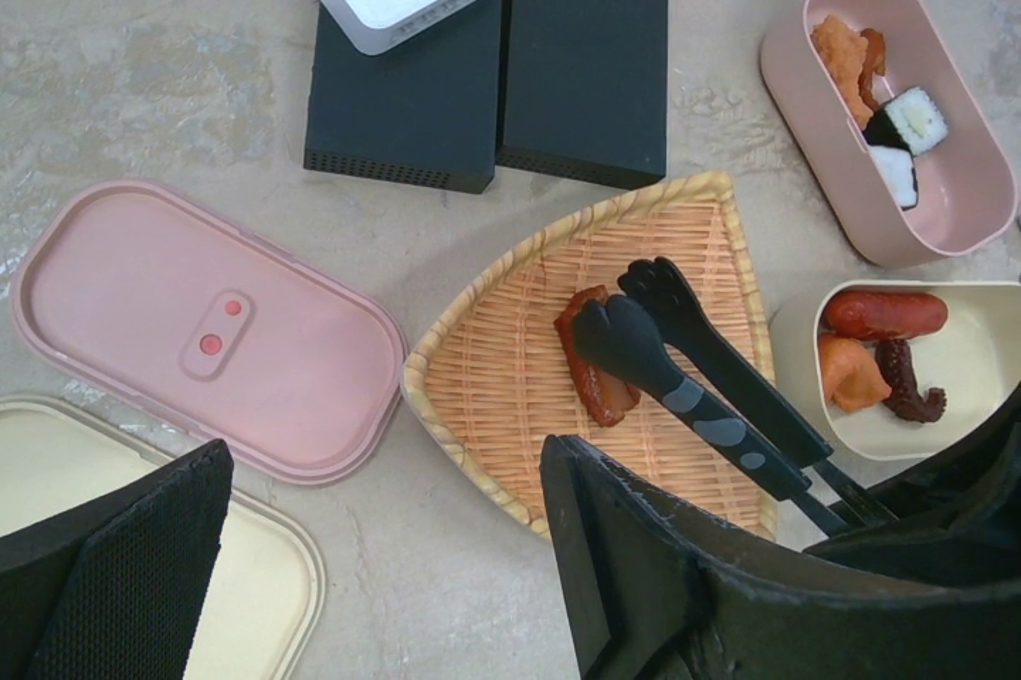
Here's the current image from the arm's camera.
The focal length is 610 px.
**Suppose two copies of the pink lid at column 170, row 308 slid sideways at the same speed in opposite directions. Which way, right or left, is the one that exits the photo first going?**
left

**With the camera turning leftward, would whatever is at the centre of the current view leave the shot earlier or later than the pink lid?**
earlier

